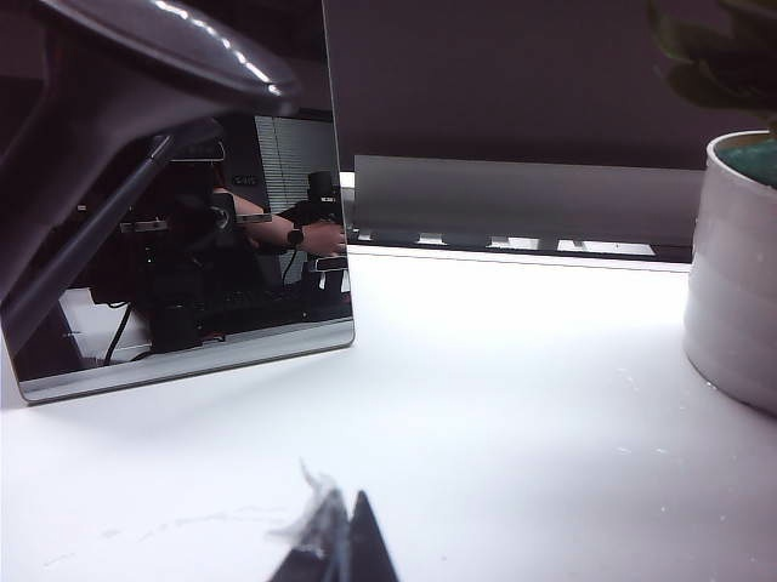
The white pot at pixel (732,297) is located 11.6 inches from the end effector's fingertips.
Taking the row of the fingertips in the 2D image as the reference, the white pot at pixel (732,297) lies above it.
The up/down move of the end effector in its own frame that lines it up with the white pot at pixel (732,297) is 2.9 inches down.
